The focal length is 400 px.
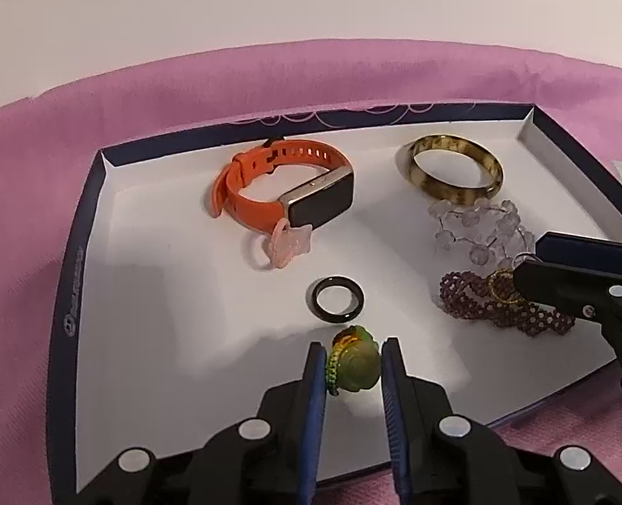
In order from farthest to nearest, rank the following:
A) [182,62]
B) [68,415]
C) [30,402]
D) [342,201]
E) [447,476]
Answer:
1. [182,62]
2. [342,201]
3. [30,402]
4. [68,415]
5. [447,476]

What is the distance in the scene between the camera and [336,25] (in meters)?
0.278

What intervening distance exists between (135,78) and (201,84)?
0.051m

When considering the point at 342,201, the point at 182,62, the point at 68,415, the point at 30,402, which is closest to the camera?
the point at 68,415

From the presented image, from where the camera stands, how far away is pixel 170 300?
0.554 ft

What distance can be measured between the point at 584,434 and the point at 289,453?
12.9 cm

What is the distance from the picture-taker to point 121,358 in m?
0.149

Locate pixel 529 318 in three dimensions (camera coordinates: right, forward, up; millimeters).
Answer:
(98, 158, -30)

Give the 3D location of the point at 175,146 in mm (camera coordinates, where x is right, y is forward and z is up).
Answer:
(-79, 214, 60)

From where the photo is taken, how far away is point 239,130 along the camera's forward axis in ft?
0.715

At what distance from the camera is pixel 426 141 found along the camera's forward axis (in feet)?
0.798

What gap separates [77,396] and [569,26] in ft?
1.615

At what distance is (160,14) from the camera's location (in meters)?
0.239

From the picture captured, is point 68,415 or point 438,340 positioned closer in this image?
point 68,415

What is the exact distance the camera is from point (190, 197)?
21.3 cm

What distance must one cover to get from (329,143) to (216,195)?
81mm

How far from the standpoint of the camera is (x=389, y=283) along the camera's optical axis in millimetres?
177

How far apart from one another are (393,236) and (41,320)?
18.1 centimetres

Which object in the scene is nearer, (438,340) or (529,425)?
(529,425)

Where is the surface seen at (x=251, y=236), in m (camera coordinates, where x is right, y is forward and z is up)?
(-0.029, 0.194, 0.008)

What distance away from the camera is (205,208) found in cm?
20.8

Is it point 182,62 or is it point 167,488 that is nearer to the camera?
point 167,488

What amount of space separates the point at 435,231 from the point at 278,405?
135mm
